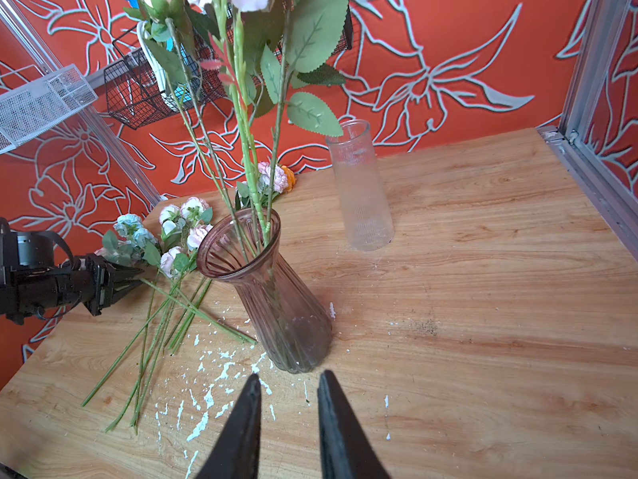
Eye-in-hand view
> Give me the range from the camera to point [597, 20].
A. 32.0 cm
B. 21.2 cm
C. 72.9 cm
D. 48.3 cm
D
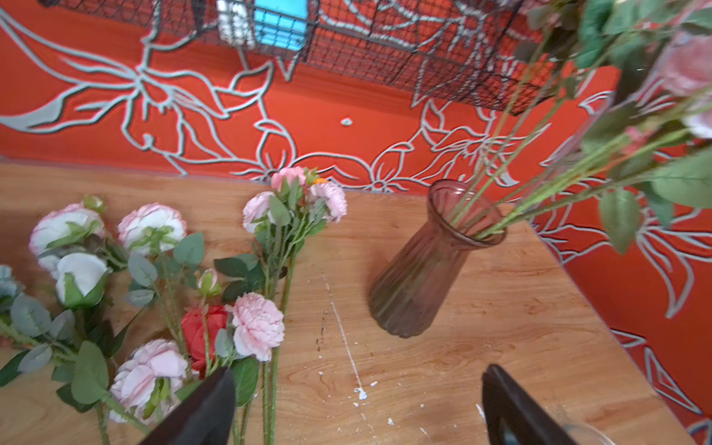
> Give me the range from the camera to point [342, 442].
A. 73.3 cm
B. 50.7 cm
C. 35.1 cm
C
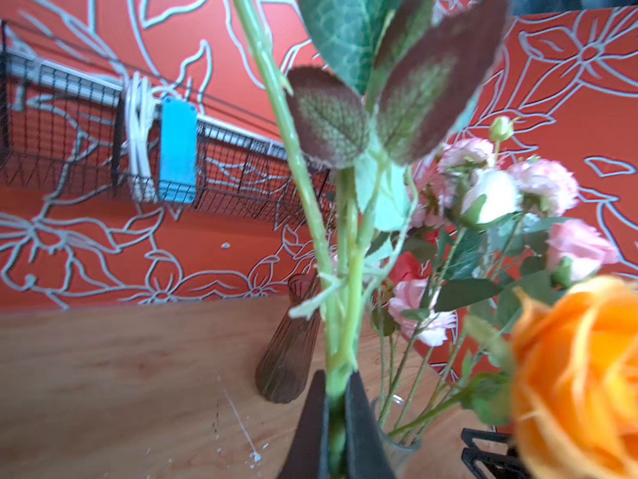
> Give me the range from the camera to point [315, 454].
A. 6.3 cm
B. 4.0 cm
A
